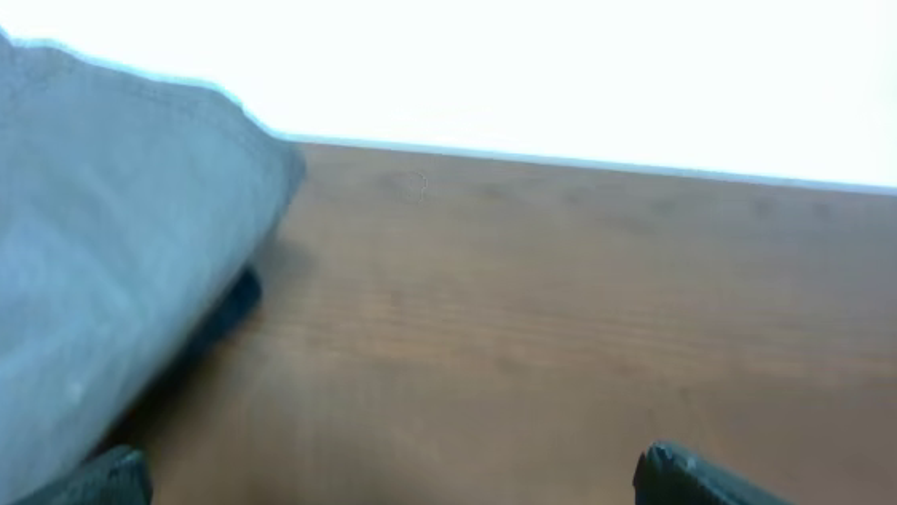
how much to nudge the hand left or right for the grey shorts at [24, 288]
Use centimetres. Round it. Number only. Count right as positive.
-13

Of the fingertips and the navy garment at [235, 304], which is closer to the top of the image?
the navy garment at [235, 304]

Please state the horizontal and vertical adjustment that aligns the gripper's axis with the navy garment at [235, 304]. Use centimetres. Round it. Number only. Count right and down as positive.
[-11, 9]

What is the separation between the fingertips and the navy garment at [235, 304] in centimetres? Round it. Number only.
28

